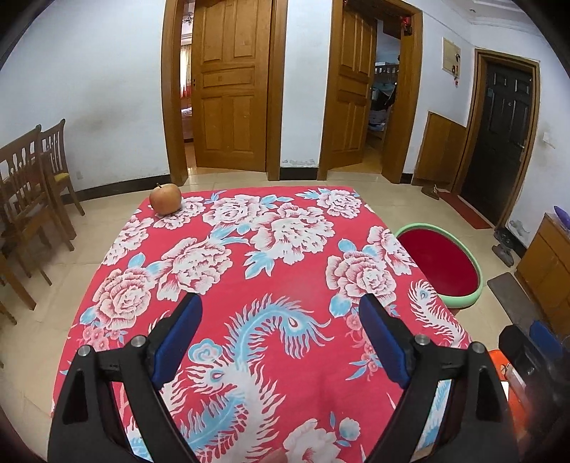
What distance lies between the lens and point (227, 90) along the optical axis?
1.645 metres

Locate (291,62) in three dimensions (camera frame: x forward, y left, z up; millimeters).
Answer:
(1307, -71, 1350)

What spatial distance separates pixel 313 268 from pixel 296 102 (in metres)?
1.651

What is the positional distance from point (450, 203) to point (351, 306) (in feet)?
8.055

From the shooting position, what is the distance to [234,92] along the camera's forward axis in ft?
5.418

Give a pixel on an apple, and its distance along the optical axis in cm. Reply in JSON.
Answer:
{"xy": [165, 199], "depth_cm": 39.1}

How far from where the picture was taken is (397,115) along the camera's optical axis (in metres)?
1.813

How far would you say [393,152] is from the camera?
2.046 m

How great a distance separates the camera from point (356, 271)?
316 millimetres

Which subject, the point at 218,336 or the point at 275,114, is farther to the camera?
the point at 275,114

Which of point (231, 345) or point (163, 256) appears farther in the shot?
point (163, 256)

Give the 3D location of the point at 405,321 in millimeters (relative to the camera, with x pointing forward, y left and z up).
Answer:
(240, -162, -113)

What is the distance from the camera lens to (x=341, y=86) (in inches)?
67.80

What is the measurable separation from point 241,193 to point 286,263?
0.250 m

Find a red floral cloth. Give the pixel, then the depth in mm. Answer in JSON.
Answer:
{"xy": [270, 249], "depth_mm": 348}

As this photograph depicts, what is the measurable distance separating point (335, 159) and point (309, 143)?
0.575 m

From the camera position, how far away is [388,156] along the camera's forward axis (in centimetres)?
214.5

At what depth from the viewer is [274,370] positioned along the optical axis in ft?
0.636

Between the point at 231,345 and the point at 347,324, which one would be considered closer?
the point at 231,345
